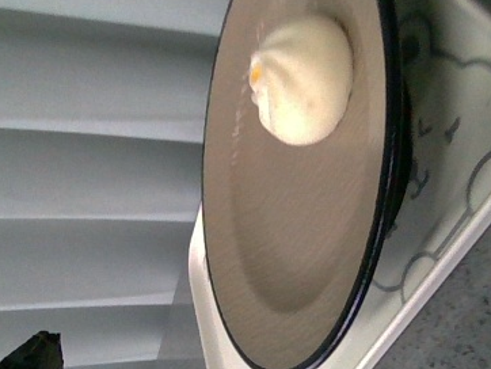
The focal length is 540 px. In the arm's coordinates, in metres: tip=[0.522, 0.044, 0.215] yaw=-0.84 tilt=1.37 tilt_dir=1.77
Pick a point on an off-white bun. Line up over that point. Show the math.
Off-white bun: pixel (301, 64)
Spot straight below the gripper: right of the picture
Error right in the picture ≈ -0.115 m
Error up in the picture ≈ 0.091 m
Picture right, in the arm's axes = (cos(yaw), sin(yaw)) = (cos(-0.84), sin(-0.84)) = (0.667, -0.745)
Picture up, in the arm's axes = (-sin(yaw), cos(yaw)) = (0.745, 0.667)
Move = error right × picture right + error up × picture up = -0.115 × (0.667, -0.745) + 0.091 × (0.745, 0.667) = (-0.009, 0.146) m
New position = tip + move = (0.522, 0.044) + (-0.009, 0.146) = (0.513, 0.190) m
Length of the move = √((-0.009)² + 0.146²) = 0.146 m
Lined up already (within 0.02 m)? 0.146 ≥ 0.02, so no
